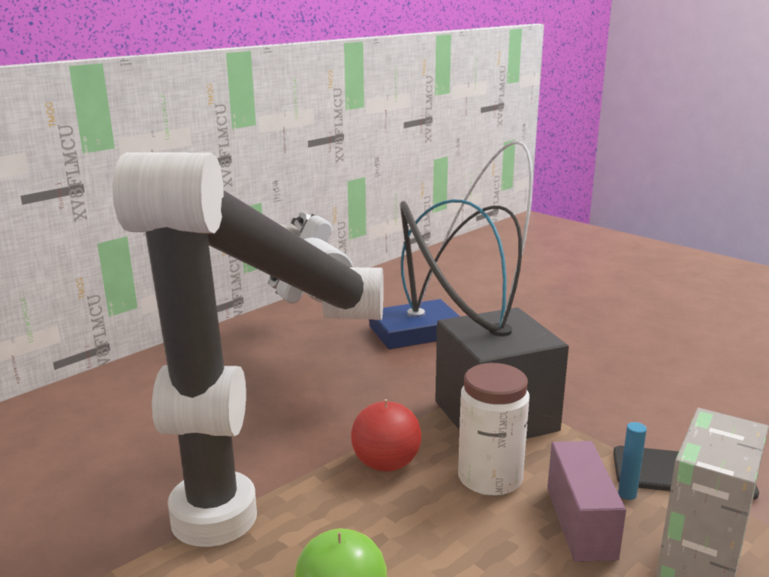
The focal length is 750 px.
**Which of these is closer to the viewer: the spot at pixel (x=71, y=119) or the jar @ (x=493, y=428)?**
The jar @ (x=493, y=428)

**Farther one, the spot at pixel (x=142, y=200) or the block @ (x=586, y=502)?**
The block @ (x=586, y=502)

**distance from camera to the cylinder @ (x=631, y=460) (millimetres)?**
779 millimeters

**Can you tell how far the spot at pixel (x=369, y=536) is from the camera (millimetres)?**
749 millimeters

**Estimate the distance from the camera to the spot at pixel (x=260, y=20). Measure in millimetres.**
3012 millimeters

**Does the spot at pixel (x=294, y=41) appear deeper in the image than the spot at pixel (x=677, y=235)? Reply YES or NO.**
NO

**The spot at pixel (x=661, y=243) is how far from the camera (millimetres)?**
1572 millimeters

